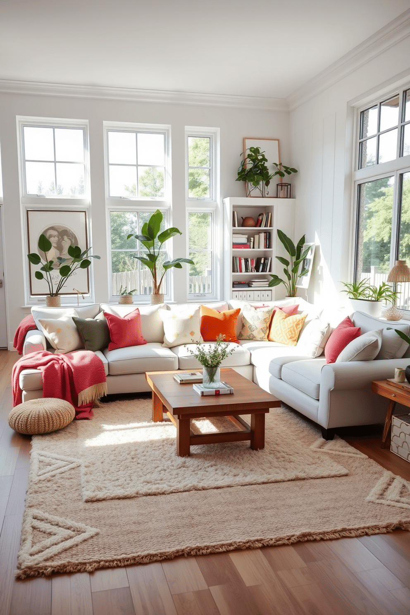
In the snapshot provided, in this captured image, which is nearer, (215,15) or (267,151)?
(215,15)

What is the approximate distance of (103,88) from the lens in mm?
6504

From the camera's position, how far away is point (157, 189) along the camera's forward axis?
708 centimetres

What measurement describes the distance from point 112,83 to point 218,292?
10.6 feet

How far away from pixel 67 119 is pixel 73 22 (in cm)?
207

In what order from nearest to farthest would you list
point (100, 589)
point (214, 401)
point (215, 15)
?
point (100, 589), point (214, 401), point (215, 15)

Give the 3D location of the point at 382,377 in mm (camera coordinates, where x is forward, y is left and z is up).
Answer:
(3600, -1321, -526)

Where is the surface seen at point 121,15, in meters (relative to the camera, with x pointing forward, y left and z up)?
(4.49, 0.78, 2.72)

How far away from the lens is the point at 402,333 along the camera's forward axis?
3.47 metres

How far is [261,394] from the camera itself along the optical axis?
3502mm

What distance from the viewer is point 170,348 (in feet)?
16.6

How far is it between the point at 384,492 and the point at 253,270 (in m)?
4.64

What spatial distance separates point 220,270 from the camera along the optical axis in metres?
7.26

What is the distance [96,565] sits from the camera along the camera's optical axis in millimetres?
2162

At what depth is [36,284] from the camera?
6.83m

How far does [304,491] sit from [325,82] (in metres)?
5.10

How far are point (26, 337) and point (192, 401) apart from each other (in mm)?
2259

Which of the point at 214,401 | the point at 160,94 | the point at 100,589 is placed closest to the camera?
the point at 100,589

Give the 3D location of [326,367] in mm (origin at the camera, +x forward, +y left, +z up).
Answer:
(3594, -904, -448)

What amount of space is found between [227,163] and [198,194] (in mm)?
621

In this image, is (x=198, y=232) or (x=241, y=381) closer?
(x=241, y=381)

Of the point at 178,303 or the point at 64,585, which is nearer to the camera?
the point at 64,585

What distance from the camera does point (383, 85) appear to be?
16.5 feet
